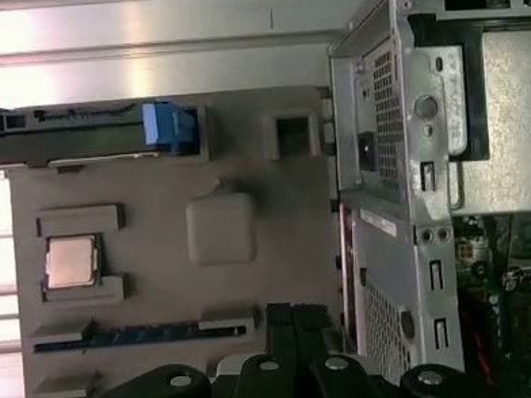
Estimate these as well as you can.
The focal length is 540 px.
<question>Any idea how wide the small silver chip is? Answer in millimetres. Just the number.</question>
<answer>34</answer>
